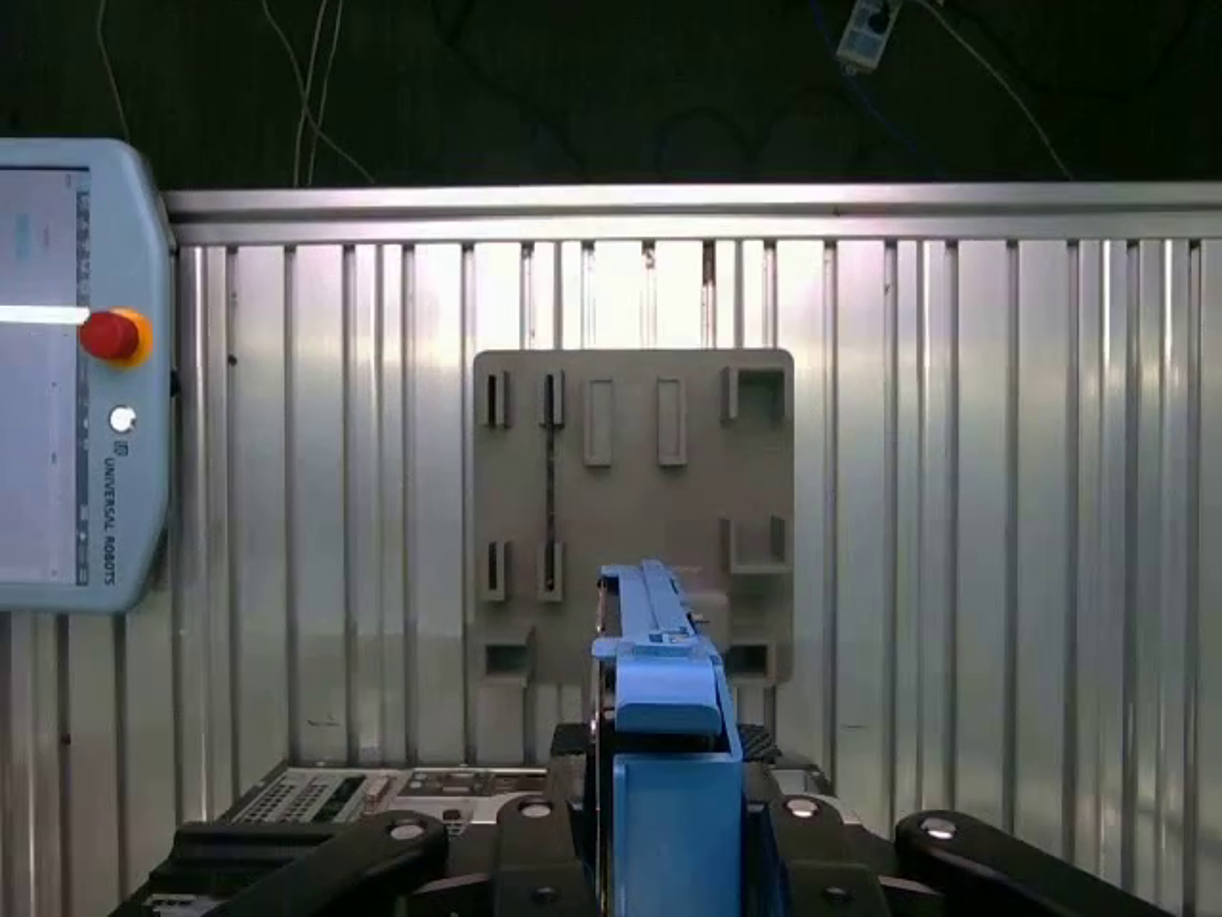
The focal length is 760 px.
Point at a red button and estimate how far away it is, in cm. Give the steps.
Location: (107, 333)
Opposite edges: (108, 312), (108, 360)
Apparent size = 360 - 312 = 48 px
Actual size: about 2.8 cm
Depth = focal length * actual size / apparent size = 760 * 2.8 / 48 = 44.3 cm
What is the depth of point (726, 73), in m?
1.323
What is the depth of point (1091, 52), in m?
1.307
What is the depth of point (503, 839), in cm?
10.6
